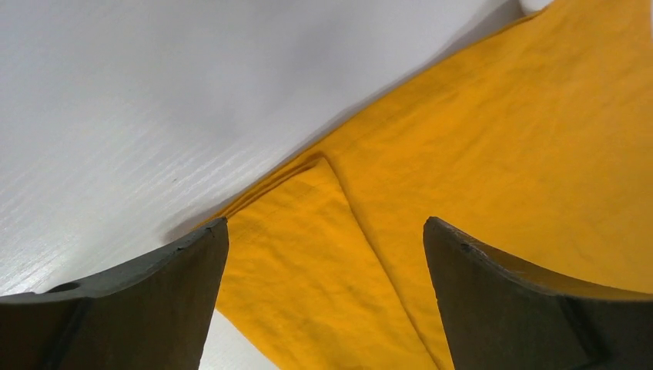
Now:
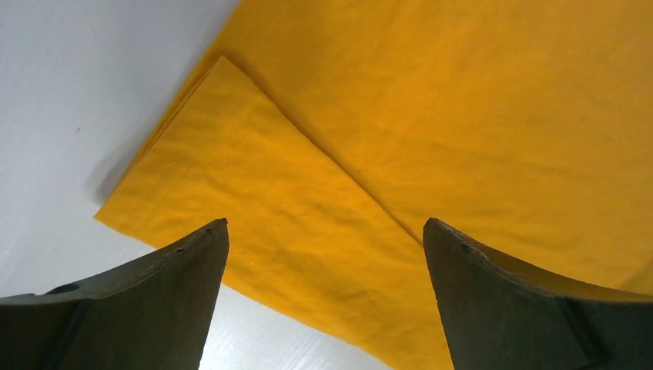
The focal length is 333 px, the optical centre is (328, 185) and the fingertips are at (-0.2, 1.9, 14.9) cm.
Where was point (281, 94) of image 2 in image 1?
[355, 195]
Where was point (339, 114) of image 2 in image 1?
[392, 220]
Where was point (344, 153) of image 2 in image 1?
[386, 250]
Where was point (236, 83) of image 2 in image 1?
[326, 180]
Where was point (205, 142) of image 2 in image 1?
[280, 218]
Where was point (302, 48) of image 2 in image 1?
[384, 165]
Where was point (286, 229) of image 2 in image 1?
[318, 302]
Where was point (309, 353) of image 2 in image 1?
out of view
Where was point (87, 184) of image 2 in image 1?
[161, 226]
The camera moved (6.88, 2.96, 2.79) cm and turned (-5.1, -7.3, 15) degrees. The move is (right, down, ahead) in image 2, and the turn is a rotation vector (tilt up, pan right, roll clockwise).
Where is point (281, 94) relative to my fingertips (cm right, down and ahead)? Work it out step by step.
Match in image 1: (355, 195)
Lens distortion: small
Corrected for the turn = (355, 195) rotated by (5.1, 7.3, -15) degrees = (396, 152)
Disparity in x = 396 − 281 = 115 px
Pixels from centre = 396 − 328 = 68 px
Depth = (focal length × move right − pixels from centre × move ahead) / disparity = (333 × 6.88 − 68 × 2.79) / 115 = (2291.04 − 189.72) / 115 = 2101.32 / 115 = 18.3 cm
Right of the camera = (x − centre x) × depth / focal length = (281 − 328) × 18.3 / 333 = -2.6 cm
Down from the camera = (y − centre y) × depth / focal length = (94 − 185) × 18.3 / 333 = -5.0 cm
Offset = (right, down, depth) − fingertips = (-2.6, -5.0, 18.3) − (-0.2, 1.9, 14.9) = (-2.4, -6.9, 3.4) cm
Would the fingertips close on that exact spot? no
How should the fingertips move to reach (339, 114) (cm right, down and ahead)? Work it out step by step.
Match in image 1: (392, 220)
Lens distortion: small
Corrected for the turn = (392, 220) rotated by (5.1, 7.3, -15) degrees = (440, 167)
Disparity in x = 440 − 339 = 101 px
Pixels from centre = 440 − 328 = 112 px
Depth = (focal length × move right − pixels from centre × move ahead) / disparity = (333 × 6.88 − 112 × 2.79) / 101 = (2291.04 − 312.48) / 101 = 1978.56 / 101 = 19.6 cm
Right of the camera = (x − centre x) × depth / focal length = (339 − 328) × 19.6 / 333 = 0.6 cm
Down from the camera = (y − centre y) × depth / focal length = (114 − 185) × 19.6 / 333 = -4.2 cm
Offset = (right, down, depth) − fingertips = (0.6, -4.2, 19.6) − (-0.2, 1.9, 14.9) = (0.8, -6.1, 4.7) cm
Would the fingertips close on that exact spot? no
